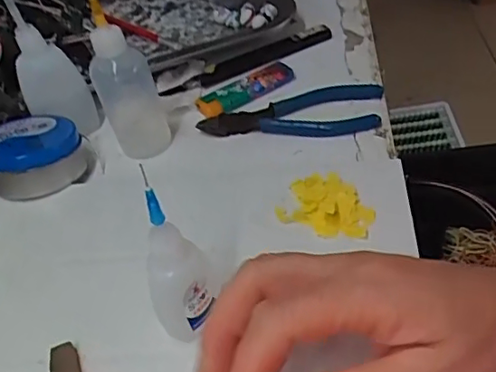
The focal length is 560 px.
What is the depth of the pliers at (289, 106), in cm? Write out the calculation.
Opposite edges: (196, 124), (382, 97)
Physical span parallel to the image plane: about 13.4 cm
Apparent span = sqrt((382 - 196)^2 + (124 - 97)^2) = 188 px
Distance from the camera = focal length * physical span / apparent span = 560 * 13.4 / 188 = 39.9 cm
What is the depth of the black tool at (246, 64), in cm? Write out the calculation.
Opposite edges: (161, 96), (329, 28)
Physical span parallel to the image plane: about 14.6 cm
Apparent span = sqrt((329 - 161)^2 + (96 - 28)^2) = 181 px
Distance from the camera = focal length * physical span / apparent span = 560 * 14.6 / 181 = 45.2 cm
